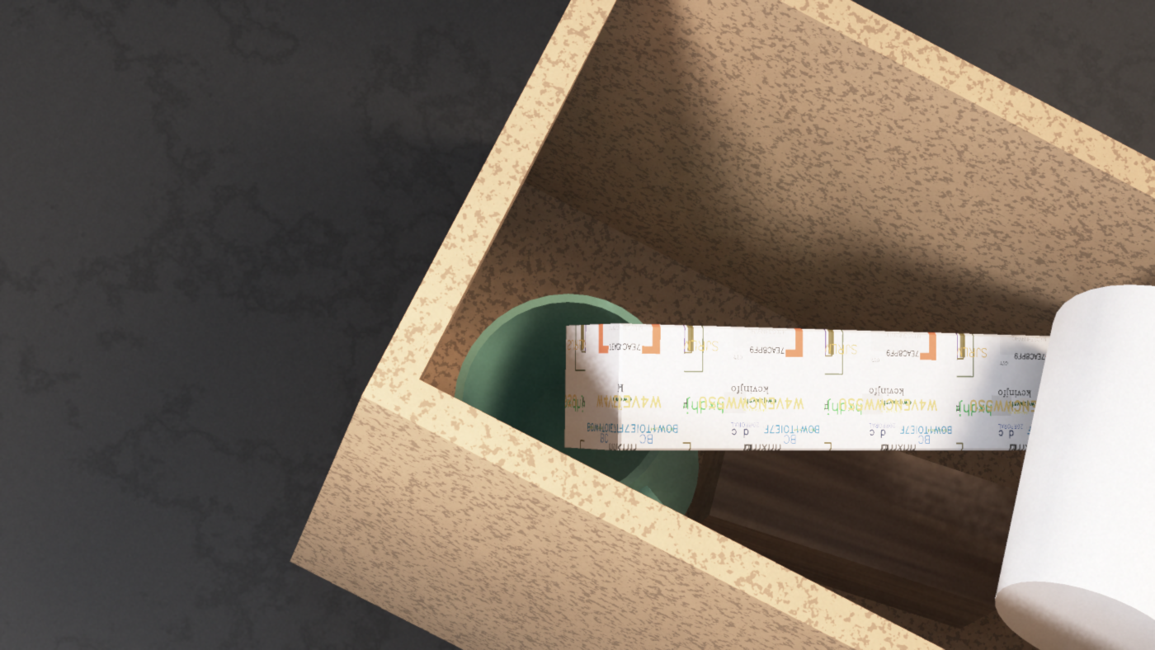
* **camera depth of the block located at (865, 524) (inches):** 34.9
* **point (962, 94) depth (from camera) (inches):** 29.7
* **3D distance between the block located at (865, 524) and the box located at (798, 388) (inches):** 5.7
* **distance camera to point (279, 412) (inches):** 35.3
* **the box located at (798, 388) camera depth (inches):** 29.9
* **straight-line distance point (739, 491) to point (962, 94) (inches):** 7.9
